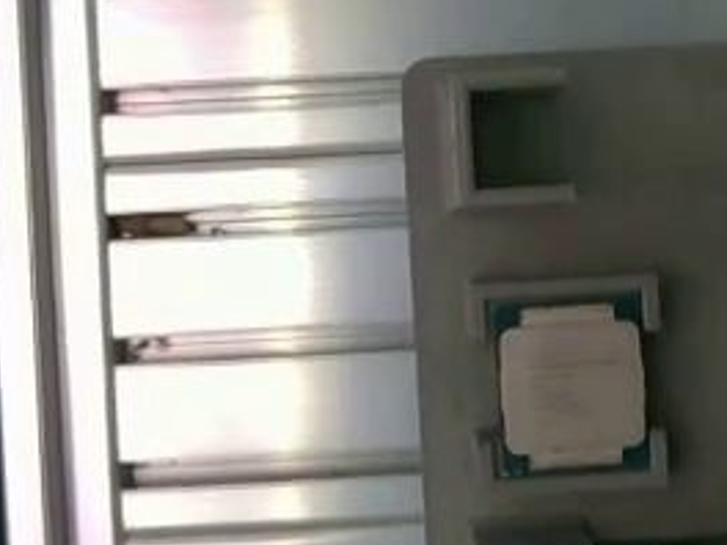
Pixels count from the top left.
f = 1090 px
Prompt: Please give distance of the cpu seen at (571, 383) from the spot at pixel (516, 183). I need it in centimeters. Just the number.
Response: 6.4

Prompt: How far away from the viewer does the spot at pixel (436, 78) sit, in centimeters? Just the number.
Response: 33.6

Prompt: Guess how far the spot at pixel (183, 315) is from the lens. I need it in centimeters. Just the number.
Response: 35.5

Prompt: Work out how far the spot at pixel (665, 265) is from the camera's viewpoint. I need it in centimeters. Just the number.
Response: 33.8

Prompt: i need the depth for the cpu seen at (571, 383)
I need it in centimeters. Just the number.
Response: 32.8

Prompt: More than 20 cm between the camera and the spot at pixel (452, 317)? (yes/no)
Response: Yes

Prompt: Estimate the distance from the camera to the spot at pixel (177, 78). I need it in centimeters. Just the number.
Response: 34.9

Prompt: What depth would a depth sensor at the camera report for the spot at pixel (516, 183), in centimeters? Just the number.
Response: 33.9

